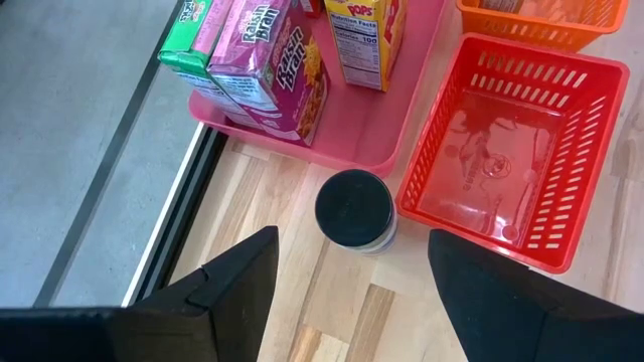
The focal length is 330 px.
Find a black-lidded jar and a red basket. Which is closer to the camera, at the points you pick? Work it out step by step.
Black-lidded jar: at (353, 204), depth ≈ 18.3 cm
Red basket: at (503, 151), depth ≈ 27.6 cm
Comparison: 18.3 < 27.6
Answer: black-lidded jar
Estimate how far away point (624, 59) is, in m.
0.27
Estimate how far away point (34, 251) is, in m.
1.38
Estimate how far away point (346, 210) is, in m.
0.18
